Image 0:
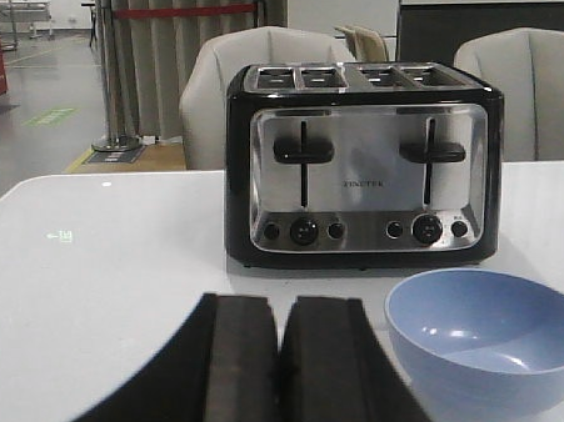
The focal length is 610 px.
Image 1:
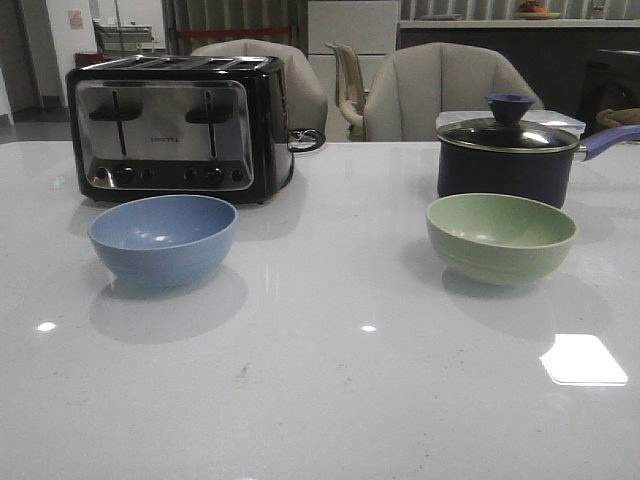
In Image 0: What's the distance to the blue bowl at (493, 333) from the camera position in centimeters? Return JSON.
{"value_cm": 46.1}
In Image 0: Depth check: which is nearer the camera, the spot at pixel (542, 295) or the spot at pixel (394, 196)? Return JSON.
{"value": "spot at pixel (542, 295)"}
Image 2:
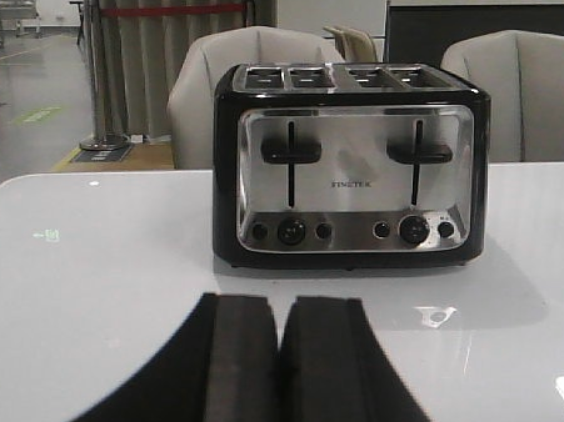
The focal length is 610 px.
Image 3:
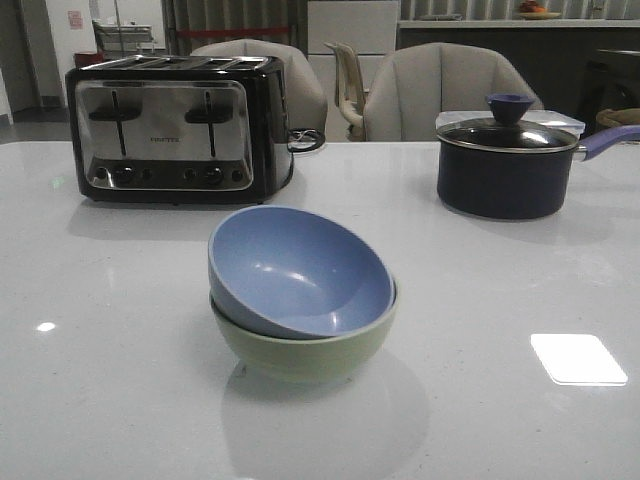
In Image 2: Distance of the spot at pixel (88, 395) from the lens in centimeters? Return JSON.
{"value_cm": 42.6}
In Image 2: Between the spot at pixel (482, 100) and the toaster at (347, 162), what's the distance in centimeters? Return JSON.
{"value_cm": 13.3}
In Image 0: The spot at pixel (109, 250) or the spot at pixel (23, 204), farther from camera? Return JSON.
{"value": "spot at pixel (23, 204)"}
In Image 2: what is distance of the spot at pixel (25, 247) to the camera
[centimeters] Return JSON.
{"value_cm": 66.3}
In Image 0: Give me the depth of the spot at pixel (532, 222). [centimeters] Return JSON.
{"value_cm": 72.4}
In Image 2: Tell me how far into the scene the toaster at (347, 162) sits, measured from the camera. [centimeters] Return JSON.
{"value_cm": 56.2}
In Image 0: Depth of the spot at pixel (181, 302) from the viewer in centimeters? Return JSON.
{"value_cm": 54.8}
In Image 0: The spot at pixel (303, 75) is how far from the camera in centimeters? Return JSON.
{"value_cm": 68.7}
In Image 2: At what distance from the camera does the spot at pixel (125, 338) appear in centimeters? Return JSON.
{"value_cm": 49.2}
